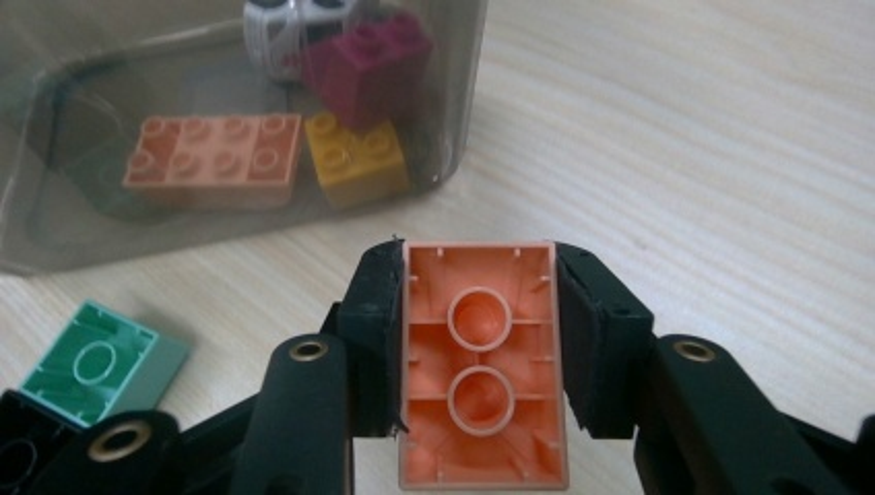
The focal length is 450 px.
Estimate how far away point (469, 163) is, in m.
0.19
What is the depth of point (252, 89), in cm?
21.0
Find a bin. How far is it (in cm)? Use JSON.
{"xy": [62, 248], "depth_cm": 18.1}
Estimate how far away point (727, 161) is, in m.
0.18
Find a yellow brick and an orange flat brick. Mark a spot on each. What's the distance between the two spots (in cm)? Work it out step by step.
Yellow brick: at (355, 155), depth ≈ 16.4 cm
Orange flat brick: at (211, 149), depth ≈ 16.9 cm
Gap across the image ≈ 5.6 cm
Depth gap = 16.9 - 16.4 = 0.5 cm
Straight-line distance = sqrt(gap across the image^2 + depth gap^2) = sqrt(5.6^2 + 0.5^2) = 5.6 cm
